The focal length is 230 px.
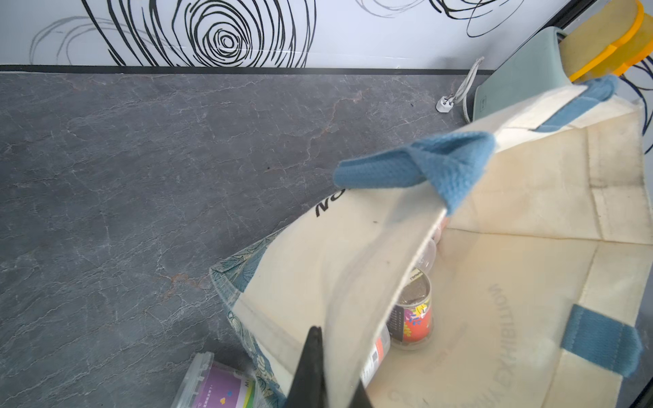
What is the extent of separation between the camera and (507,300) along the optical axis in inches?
9.49

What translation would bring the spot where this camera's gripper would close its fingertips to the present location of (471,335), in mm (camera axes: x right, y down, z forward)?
(149, 71, 135)

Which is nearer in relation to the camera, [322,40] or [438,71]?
[322,40]

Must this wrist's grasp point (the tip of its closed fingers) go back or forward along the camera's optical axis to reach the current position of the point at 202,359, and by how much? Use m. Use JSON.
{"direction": "forward", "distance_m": 0.121}

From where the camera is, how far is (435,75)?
0.549m

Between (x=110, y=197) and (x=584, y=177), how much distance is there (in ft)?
1.659

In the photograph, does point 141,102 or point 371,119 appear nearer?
point 141,102

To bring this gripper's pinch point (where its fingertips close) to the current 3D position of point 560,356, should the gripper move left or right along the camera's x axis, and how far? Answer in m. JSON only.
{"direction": "right", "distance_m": 0.202}

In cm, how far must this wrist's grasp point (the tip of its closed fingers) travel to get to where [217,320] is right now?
22.5

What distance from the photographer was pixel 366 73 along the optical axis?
1.583 feet

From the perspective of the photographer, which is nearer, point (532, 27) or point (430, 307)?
point (430, 307)

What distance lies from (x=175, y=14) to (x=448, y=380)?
53.0 cm

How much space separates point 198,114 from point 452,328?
42.0 centimetres

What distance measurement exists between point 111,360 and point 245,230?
0.583ft

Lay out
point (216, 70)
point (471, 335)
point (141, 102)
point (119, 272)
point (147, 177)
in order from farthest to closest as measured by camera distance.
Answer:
point (216, 70), point (141, 102), point (147, 177), point (119, 272), point (471, 335)

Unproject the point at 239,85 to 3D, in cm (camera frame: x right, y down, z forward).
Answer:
(-14.0, -18.8, 37.8)

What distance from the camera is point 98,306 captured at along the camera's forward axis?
0.789 ft

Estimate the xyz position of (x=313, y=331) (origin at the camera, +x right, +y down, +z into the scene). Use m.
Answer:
(-0.004, 0.044, 0.087)

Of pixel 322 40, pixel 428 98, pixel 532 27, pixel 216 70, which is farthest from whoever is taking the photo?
pixel 532 27

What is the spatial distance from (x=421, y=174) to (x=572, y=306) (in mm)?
263

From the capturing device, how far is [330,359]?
0.228 ft

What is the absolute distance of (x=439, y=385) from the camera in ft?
0.649

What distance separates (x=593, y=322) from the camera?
0.197 metres

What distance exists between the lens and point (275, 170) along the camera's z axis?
0.349m

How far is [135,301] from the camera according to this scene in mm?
251

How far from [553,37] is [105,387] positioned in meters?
0.798

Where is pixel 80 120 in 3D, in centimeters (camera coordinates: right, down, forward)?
(-31.3, -10.3, 29.2)
